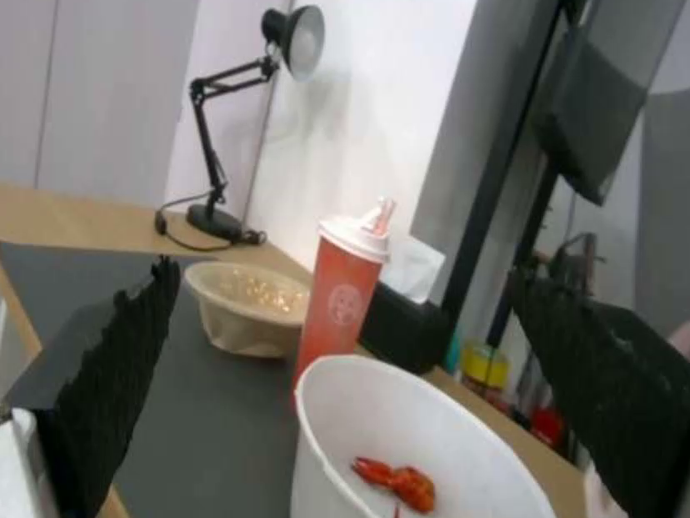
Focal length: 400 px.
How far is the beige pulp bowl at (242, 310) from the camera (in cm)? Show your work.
True size ≈ 12.7 cm
Opposite edges: (235, 353), (250, 265)
Size in the image = sqrt((250 - 235)^2 + (353 - 265)^2) = 89 px
Distance from the camera = focal length * true size / size in the image = 400 * 12.7 / 89 = 57.1 cm
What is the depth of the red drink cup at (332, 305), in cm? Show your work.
True size ≈ 6.6 cm
Opposite edges: (309, 301), (366, 311)
Size in the image = sqrt((366 - 309)^2 + (311 - 301)^2) = 58 px
Distance from the camera = focal length * true size / size in the image = 400 * 6.6 / 58 = 45.5 cm
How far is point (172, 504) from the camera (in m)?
0.340
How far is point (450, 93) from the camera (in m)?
0.839
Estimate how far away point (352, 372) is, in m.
0.430
